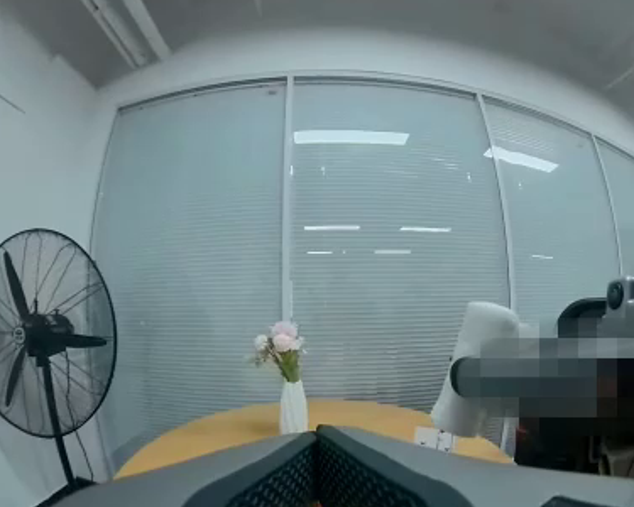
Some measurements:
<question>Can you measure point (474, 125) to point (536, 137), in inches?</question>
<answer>19.6</answer>
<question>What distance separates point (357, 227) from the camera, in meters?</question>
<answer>1.155</answer>
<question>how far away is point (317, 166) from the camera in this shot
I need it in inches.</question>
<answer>48.2</answer>
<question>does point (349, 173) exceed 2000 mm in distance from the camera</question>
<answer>no</answer>
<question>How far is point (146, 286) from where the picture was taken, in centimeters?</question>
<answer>111.8</answer>
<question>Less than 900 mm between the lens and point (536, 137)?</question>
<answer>no</answer>
